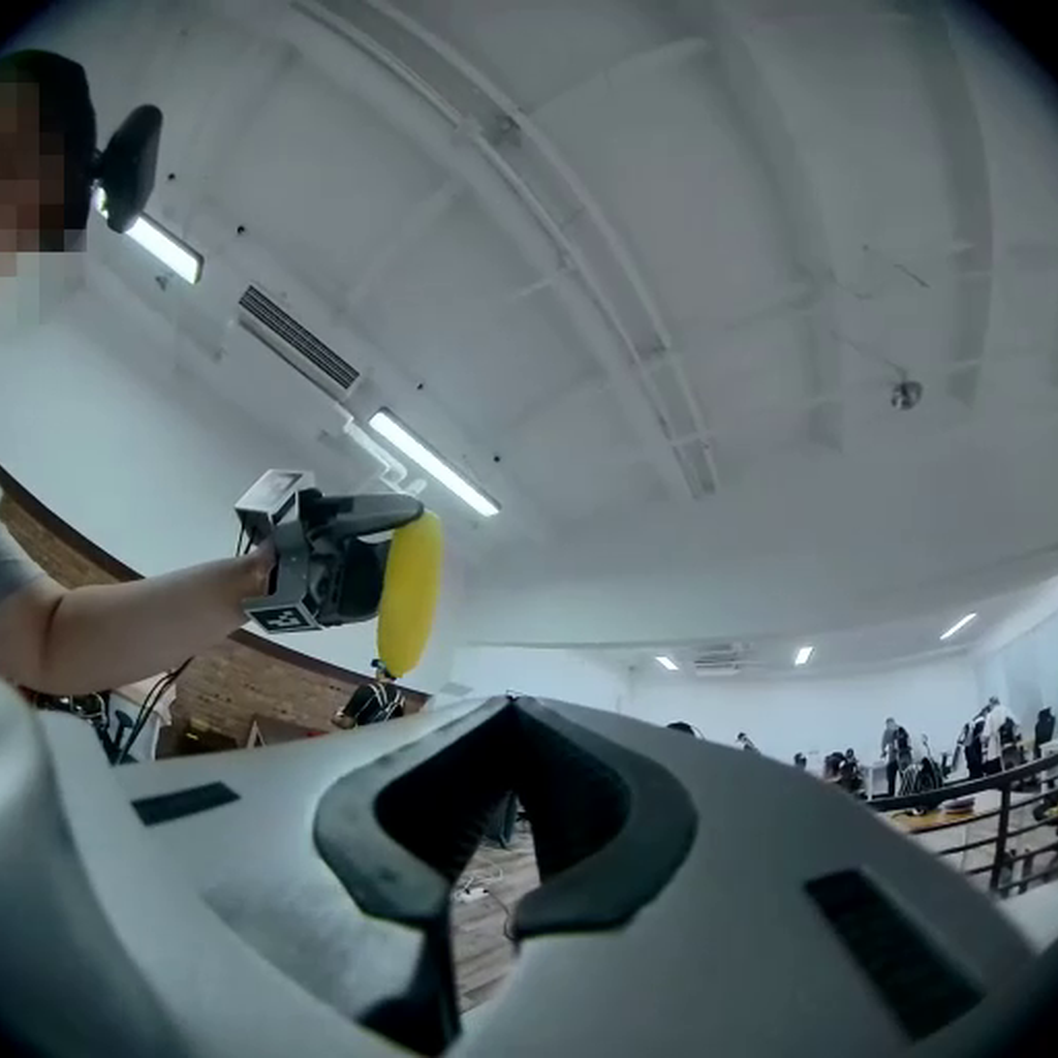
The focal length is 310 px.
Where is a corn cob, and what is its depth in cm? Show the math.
Pixel: (410, 589)
Opposite edges: (396, 677), (423, 514)
Span in pixels = √((423 - 396)² + (677 - 514)²) = 165 px
Physical span ≈ 15.7 cm
Distance from the camera = focal length · physical span / span in pixels = 310 · 15.7 / 165 = 29.5 cm
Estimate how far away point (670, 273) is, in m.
1.37
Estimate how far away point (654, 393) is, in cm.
180.7
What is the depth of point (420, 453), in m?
2.06
